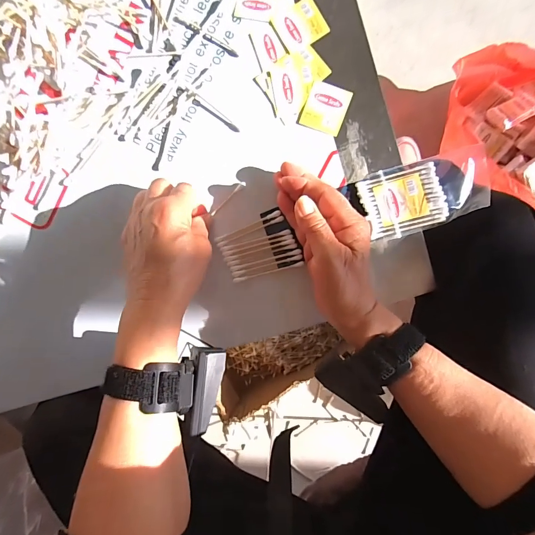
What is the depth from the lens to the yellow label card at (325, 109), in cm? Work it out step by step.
Edge pixels: (333, 85), (316, 130)
Real size across the line of sight ≈ 4.7 cm
Apparent size = √((333 - 316)² + (130 - 85)²) = 48 px
Focal length ≈ 340 px
Depth = focal length × real size / apparent size = 340 × 4.7 / 48 = 33.3 cm
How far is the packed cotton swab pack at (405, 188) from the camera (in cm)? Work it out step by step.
Edge pixels: (348, 201), (484, 156)
Real size across the line of sight ≈ 13.7 cm
Apparent size = √((484 - 348)² + (201 - 156)²) = 143 px
Depth = focal length × real size / apparent size = 340 × 13.7 / 143 = 32.6 cm
